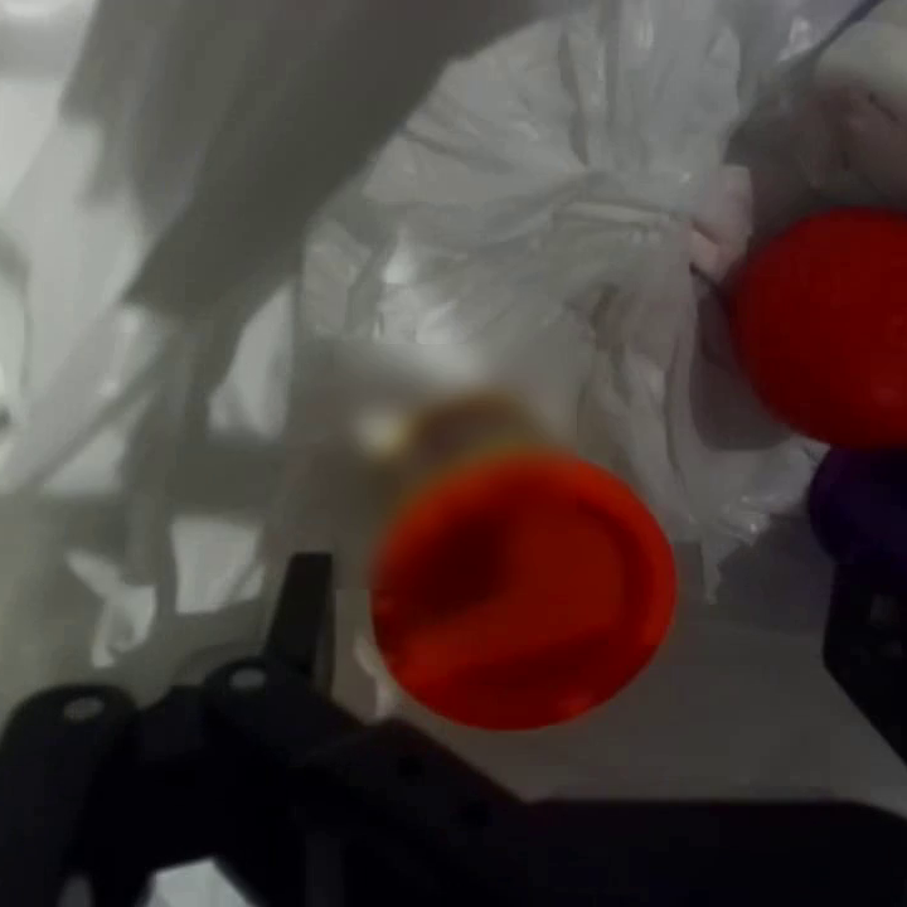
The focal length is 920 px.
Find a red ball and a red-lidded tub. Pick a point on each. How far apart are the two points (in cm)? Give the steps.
Red ball: pixel (866, 326), depth ≈ 15.7 cm
Red-lidded tub: pixel (528, 591), depth ≈ 15.4 cm
Offset in the image plane ≈ 7.3 cm
Depth offset = 15.7 - 15.4 = 0.3 cm
Straight-line distance = √(offset in the image plane² + depth offset²) = √(7.3² + 0.3²) = 7.3 cm
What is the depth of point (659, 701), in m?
0.24
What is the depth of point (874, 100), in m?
0.15
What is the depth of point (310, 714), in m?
0.11
